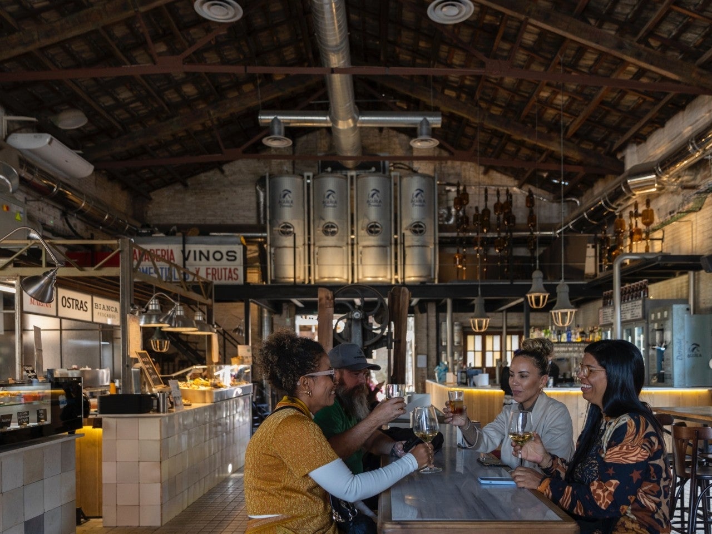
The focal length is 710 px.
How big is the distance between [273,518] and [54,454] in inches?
123

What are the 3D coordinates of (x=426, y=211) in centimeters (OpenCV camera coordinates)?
(163, -130, 1650)

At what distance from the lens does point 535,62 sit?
11.0 metres

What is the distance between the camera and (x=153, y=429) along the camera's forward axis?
20.9ft

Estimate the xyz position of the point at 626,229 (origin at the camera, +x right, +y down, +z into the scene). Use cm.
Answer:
(483, -67, 1273)

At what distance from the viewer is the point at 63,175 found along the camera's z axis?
12.8 meters

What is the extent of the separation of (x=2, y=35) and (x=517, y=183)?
12729mm

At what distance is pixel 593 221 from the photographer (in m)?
13.2

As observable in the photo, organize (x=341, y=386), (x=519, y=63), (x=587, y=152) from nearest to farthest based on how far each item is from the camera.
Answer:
1. (x=341, y=386)
2. (x=519, y=63)
3. (x=587, y=152)

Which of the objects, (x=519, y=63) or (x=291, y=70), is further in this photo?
(x=519, y=63)

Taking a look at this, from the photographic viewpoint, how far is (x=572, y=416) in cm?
980

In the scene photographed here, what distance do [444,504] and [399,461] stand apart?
0.27 m

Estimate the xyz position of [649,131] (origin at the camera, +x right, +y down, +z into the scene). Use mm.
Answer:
(4907, -2261, 11875)

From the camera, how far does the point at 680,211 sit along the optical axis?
9633 millimetres

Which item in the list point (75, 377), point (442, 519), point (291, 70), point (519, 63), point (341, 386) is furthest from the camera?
point (519, 63)

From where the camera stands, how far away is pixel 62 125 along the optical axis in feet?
35.9

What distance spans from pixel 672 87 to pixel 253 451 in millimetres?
8182

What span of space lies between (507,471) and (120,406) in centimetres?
459

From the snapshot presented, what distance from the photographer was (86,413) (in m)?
5.88

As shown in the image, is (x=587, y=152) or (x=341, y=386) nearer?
(x=341, y=386)

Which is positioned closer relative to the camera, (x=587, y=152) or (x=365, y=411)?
(x=365, y=411)

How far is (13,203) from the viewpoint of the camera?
878 centimetres

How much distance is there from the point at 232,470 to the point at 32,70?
20.6 feet
